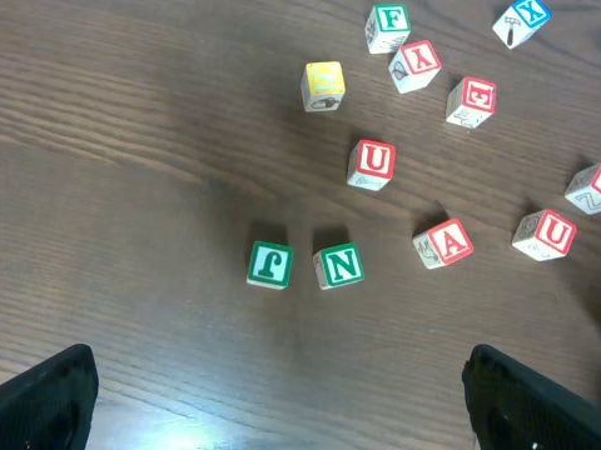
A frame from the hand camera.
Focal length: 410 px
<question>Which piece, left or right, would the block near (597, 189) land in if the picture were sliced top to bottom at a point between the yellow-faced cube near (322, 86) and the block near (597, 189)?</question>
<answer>right</answer>
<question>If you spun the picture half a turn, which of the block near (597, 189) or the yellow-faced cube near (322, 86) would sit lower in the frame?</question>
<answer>the yellow-faced cube</answer>
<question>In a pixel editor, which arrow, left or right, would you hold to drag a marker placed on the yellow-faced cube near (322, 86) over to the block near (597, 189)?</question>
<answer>right</answer>
